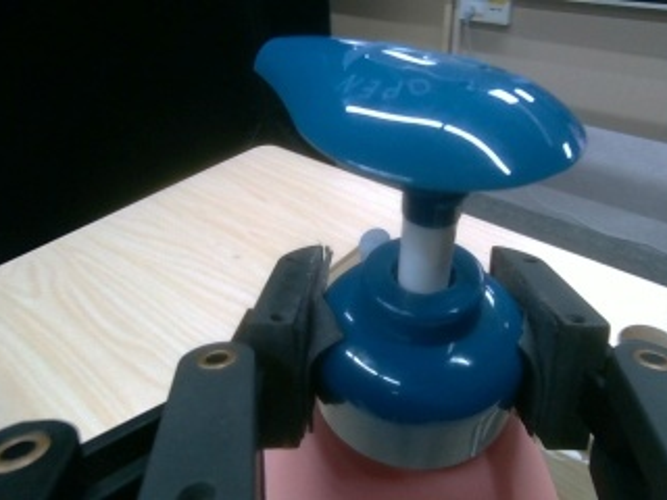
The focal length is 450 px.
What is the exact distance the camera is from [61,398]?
34.9 centimetres

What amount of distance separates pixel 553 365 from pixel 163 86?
117.0cm

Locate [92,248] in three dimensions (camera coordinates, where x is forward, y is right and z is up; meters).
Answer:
(0.500, -0.257, 0.001)

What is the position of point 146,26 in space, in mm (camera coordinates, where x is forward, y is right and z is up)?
(995, -399, 482)

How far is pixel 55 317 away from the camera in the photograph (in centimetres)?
41.9

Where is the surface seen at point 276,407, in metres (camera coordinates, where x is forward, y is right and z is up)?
(0.069, -0.009, -0.024)

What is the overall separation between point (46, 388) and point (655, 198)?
202.8 cm

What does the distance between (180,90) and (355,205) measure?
782mm

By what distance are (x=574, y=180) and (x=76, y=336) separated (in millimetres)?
1920

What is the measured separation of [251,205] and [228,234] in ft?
0.205

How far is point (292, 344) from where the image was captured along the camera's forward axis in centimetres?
6.6

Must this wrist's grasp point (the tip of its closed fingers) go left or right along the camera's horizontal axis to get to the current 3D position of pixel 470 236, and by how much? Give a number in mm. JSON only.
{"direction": "right", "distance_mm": 130}

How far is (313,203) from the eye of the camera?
547mm

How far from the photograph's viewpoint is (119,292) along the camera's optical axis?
44.0 centimetres

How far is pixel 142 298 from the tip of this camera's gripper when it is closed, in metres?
0.374

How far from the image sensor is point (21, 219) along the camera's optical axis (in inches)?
34.91

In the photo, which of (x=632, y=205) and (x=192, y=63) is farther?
(x=632, y=205)

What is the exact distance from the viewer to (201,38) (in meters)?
1.123

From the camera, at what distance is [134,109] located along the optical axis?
3.377 feet

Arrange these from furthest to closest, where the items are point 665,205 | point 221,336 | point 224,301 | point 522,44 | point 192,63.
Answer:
point 665,205, point 522,44, point 192,63, point 224,301, point 221,336

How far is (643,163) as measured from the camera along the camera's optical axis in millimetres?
1911

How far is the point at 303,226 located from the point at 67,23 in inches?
27.20

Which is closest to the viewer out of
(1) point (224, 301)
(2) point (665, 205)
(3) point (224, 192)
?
(1) point (224, 301)

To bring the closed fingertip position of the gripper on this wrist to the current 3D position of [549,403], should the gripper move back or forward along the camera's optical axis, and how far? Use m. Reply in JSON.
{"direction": "back", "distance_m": 0.044}

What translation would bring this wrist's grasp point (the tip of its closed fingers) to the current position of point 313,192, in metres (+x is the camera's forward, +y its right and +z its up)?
(0.453, -0.040, 0.080)

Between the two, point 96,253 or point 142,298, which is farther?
point 96,253

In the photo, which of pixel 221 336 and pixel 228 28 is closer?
pixel 221 336
